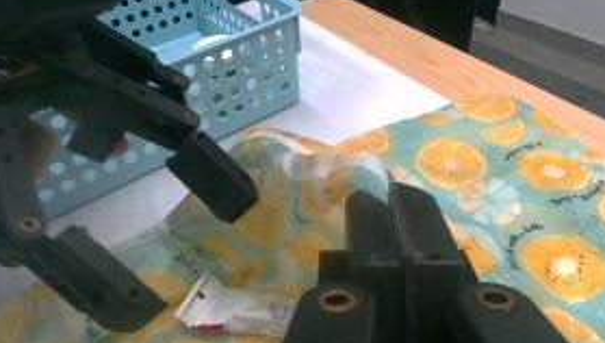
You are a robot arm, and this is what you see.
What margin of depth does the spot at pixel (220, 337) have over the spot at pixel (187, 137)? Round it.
~4 centimeters
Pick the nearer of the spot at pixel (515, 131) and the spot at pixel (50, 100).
the spot at pixel (50, 100)
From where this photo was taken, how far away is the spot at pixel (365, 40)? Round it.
~53 centimeters
